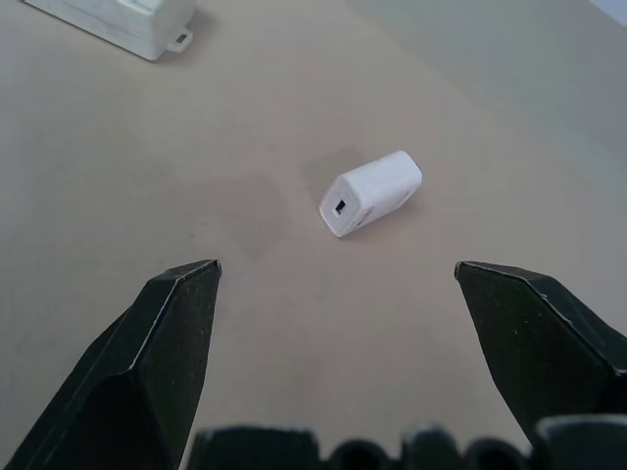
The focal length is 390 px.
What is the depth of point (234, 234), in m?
0.178
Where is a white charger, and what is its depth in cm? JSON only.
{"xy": [373, 190], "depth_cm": 17.1}
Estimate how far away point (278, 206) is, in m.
0.192
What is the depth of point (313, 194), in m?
0.201
